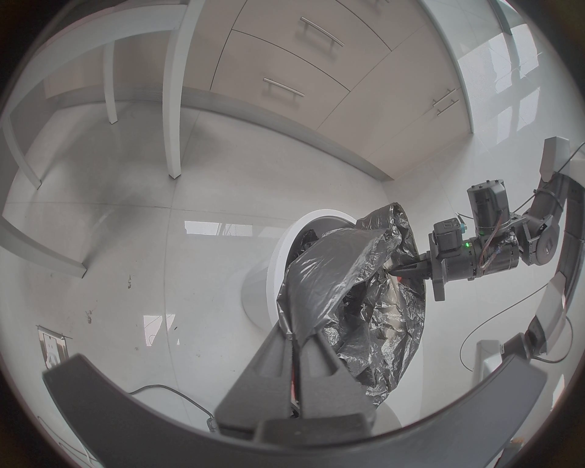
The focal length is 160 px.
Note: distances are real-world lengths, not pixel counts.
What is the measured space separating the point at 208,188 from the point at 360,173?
0.93m

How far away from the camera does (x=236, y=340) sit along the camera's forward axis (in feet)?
0.99

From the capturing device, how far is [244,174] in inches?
18.58

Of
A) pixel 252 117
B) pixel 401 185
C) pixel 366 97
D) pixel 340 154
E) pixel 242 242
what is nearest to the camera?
pixel 242 242

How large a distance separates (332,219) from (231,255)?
10.19 inches

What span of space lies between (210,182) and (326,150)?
653mm

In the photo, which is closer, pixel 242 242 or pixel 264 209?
pixel 242 242

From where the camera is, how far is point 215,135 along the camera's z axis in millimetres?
462

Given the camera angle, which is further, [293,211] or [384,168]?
[384,168]

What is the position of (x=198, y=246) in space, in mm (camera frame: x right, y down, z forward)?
(-221, 28, 334)

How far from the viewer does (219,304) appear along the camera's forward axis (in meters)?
0.31

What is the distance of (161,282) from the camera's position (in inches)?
10.41

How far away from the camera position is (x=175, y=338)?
0.24 m

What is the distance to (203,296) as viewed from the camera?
30.3cm

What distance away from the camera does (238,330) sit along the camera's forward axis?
1.029ft

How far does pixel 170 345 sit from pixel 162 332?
0.03 metres

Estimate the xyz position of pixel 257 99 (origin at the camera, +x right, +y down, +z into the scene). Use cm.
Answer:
(-12.5, -47.7, 44.3)

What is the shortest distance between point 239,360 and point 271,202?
1.448ft

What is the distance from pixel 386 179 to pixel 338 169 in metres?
0.55

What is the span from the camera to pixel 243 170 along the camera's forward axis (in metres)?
0.47

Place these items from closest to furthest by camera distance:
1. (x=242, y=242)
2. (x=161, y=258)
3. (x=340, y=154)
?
(x=161, y=258), (x=242, y=242), (x=340, y=154)

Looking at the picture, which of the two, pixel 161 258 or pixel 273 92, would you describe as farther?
pixel 273 92

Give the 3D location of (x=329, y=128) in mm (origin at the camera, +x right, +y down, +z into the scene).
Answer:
(161, -464, 603)
